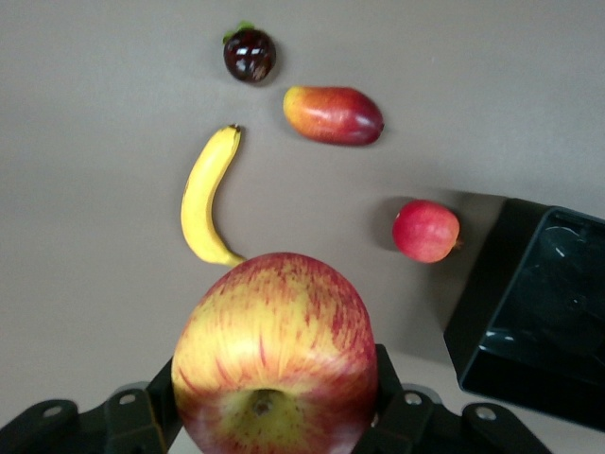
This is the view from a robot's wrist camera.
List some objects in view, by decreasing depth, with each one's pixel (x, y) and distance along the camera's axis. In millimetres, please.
black plastic box: [526, 328], 529 mm
yellow banana: [199, 233], 481 mm

